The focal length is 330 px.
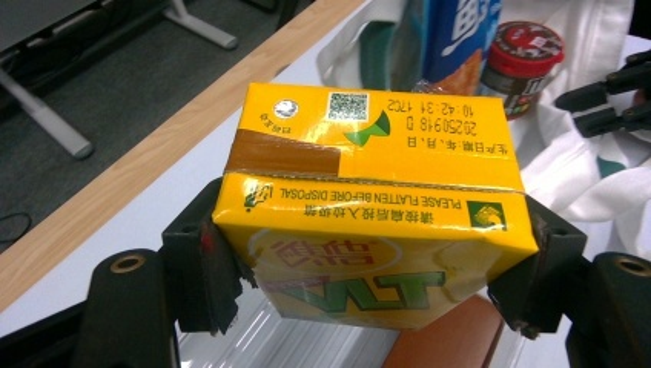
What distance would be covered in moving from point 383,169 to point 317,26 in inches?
19.20

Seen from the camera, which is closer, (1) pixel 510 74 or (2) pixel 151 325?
(2) pixel 151 325

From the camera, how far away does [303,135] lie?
0.262 ft

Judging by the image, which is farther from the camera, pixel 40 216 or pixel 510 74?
pixel 40 216

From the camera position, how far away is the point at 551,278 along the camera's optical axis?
7.0cm

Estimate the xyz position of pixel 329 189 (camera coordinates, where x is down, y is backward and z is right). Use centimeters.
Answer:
(0.1, -7.3, 0.1)

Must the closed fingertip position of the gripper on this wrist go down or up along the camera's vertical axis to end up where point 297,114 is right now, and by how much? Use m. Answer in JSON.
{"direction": "up", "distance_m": 0.019}

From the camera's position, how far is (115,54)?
1556 mm

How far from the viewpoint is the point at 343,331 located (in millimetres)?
252

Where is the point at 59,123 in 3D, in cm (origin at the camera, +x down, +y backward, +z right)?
(-23.6, -127.9, -103.1)

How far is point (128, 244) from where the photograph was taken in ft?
1.01

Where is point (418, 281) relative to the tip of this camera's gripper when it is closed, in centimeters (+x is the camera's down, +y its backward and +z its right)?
(2.4, 2.3, 1.5)

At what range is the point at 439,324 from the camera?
193 millimetres

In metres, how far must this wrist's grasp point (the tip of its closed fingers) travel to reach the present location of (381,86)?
0.12

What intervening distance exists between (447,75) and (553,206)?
118mm

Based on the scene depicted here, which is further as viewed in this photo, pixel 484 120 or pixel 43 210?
pixel 43 210

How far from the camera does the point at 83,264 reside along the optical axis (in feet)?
0.98

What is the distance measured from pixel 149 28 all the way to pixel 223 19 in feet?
1.22

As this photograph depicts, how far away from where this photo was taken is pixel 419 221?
6.9 cm

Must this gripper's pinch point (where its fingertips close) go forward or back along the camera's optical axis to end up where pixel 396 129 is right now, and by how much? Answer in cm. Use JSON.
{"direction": "back", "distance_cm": 3.1}

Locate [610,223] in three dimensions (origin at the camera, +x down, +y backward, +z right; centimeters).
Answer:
(3.3, -28.1, 24.2)

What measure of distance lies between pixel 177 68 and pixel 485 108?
161.9cm

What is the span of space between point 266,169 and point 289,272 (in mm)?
31

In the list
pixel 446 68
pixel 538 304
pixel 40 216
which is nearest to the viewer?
pixel 538 304

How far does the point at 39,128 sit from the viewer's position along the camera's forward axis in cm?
132.5

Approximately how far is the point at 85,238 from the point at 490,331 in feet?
1.21

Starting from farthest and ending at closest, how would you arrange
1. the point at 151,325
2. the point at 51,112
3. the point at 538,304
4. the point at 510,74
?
the point at 51,112, the point at 510,74, the point at 538,304, the point at 151,325
